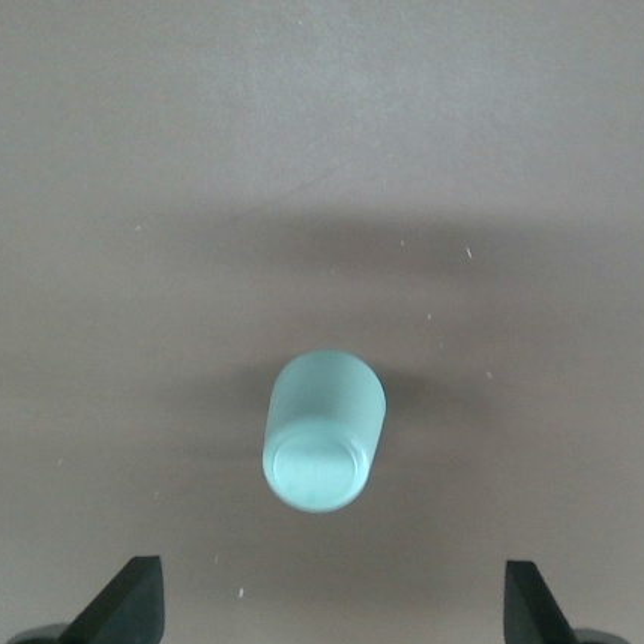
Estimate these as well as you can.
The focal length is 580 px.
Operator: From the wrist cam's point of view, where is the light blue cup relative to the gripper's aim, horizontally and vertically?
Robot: 1.5 centimeters left / 1.9 centimeters up
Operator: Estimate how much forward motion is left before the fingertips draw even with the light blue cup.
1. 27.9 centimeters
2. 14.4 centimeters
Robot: 2.
